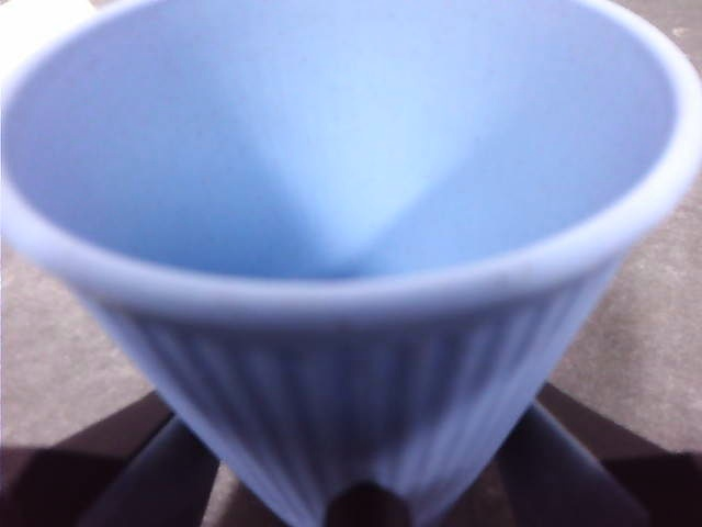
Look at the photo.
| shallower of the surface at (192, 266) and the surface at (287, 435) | the surface at (287, 435) |
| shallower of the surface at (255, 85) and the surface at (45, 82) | the surface at (45, 82) |
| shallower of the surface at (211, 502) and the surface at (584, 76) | the surface at (584, 76) |
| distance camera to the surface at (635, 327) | 161 millimetres |
